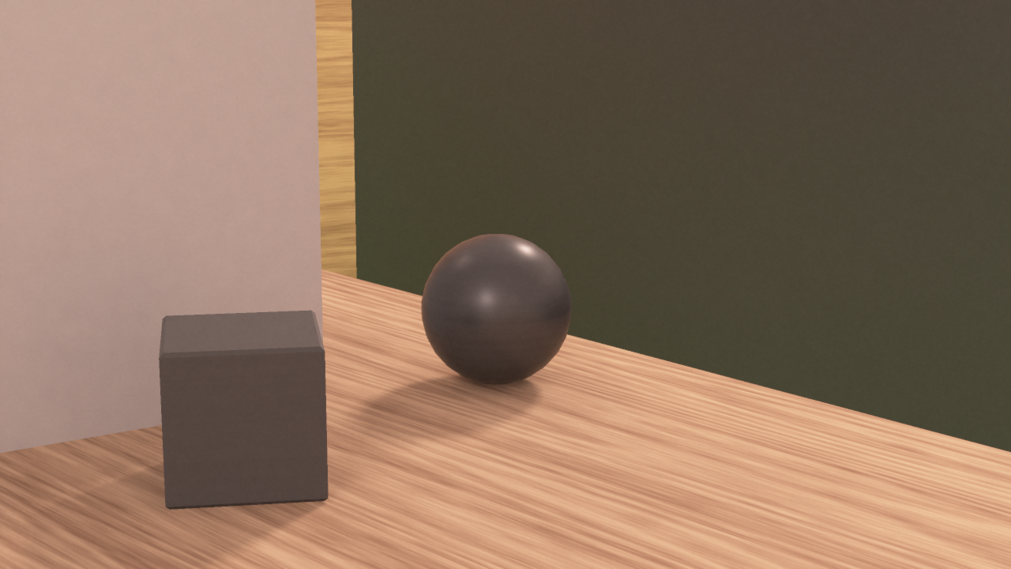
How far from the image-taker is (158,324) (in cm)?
54.3

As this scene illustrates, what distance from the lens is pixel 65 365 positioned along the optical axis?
52.9 centimetres

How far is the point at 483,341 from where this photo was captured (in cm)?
56.9

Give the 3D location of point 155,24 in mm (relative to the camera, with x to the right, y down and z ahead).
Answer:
(-102, -76, 524)

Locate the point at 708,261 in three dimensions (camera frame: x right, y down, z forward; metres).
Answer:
(0.122, -0.014, 1.081)

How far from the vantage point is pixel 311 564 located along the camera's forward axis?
439mm

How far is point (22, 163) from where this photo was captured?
51.0cm

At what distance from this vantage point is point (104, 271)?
53.0cm

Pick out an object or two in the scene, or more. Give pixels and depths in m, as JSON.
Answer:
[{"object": "cube", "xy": [243, 409], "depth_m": 0.472}]

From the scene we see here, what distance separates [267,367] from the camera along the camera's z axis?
1.545 feet

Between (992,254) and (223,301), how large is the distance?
0.511 m

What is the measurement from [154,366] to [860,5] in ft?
1.805

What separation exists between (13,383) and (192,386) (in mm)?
81

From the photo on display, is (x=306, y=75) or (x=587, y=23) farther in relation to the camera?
(x=587, y=23)

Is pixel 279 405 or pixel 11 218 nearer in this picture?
pixel 279 405

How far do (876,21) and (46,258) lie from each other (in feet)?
1.877

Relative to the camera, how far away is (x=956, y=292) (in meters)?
0.953

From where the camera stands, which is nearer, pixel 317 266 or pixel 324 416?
pixel 324 416
